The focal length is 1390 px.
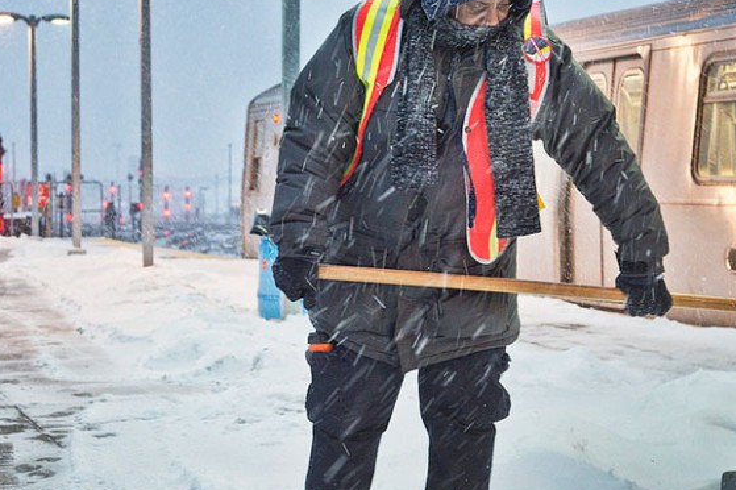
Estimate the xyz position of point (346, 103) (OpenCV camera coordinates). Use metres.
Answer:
(-0.06, -0.39, 3.86)

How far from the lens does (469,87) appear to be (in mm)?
3926

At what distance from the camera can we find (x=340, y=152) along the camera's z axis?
3.87m

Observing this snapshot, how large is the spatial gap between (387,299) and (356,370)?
0.22m

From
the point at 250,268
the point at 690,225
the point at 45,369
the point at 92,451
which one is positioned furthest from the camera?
the point at 250,268

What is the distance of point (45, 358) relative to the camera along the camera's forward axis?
10630 mm

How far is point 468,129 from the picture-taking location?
390 cm

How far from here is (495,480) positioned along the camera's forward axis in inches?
216

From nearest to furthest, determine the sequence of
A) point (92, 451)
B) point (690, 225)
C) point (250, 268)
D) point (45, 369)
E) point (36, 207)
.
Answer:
point (92, 451) → point (45, 369) → point (690, 225) → point (250, 268) → point (36, 207)

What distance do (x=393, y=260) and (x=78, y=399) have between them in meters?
5.00

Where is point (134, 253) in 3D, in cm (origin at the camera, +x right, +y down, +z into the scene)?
(-430, 16, 2562)

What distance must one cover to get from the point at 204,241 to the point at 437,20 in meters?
49.5

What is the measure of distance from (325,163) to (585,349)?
7.04 m

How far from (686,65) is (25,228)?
3032 cm

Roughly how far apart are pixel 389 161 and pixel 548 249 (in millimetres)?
10219

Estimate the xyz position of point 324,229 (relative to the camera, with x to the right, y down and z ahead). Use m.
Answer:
(-0.12, -0.04, 3.84)

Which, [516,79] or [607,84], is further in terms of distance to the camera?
[607,84]

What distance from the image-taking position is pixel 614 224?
13.6 feet

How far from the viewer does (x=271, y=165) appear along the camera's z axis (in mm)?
22057

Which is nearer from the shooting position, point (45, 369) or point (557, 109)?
point (557, 109)

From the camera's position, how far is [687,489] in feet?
18.3

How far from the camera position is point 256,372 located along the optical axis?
916 centimetres
